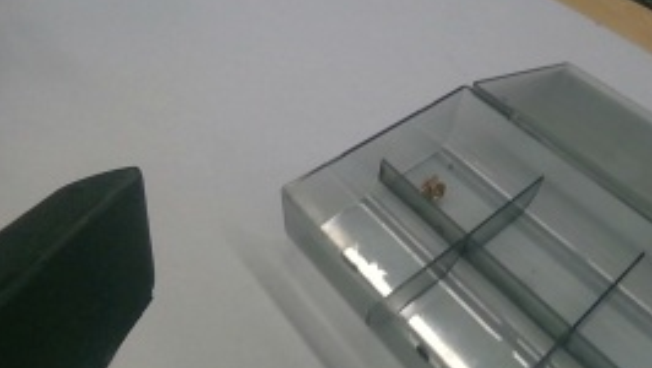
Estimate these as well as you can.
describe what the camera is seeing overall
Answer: A clear plastic case with dividers sits on a pale, plain surface, with a small brownish-gold item in one of its compartments. A dark, blunt gripper finger comes in from the left. There's a bit of tan surface at the top right corner.
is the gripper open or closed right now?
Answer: Can't tell for sure, since only one dark finger is in view.
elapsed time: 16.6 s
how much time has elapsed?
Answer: 16.6 s
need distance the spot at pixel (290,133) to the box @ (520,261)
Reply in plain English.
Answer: distance from the spot at pixel (290,133) to the box @ (520,261) is roughly 0.148 m
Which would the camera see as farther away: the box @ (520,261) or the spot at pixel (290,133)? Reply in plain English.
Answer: Measured from the camera, the farther of the box @ (520,261) and the spot at pixel (290,133) is the spot at pixel (290,133).
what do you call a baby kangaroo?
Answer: A baby kangaroo is called a joey.
